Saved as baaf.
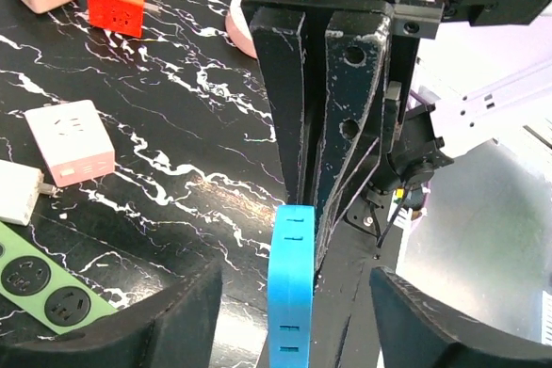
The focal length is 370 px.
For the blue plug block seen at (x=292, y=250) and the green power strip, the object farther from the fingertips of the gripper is the green power strip.
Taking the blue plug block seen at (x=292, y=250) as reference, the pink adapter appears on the left side in the photo.
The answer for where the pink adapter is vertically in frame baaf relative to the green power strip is up.
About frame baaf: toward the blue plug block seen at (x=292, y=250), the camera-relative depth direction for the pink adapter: closer
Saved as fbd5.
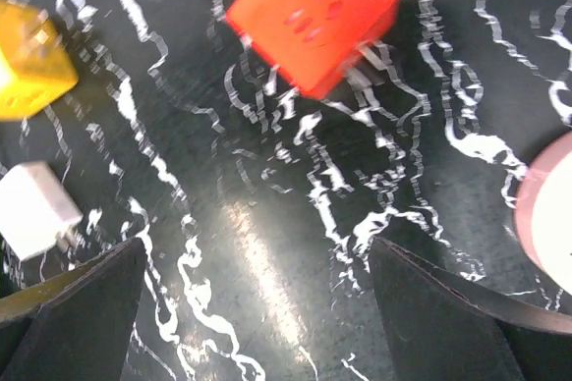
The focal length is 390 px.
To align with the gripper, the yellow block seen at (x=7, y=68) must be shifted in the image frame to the right.
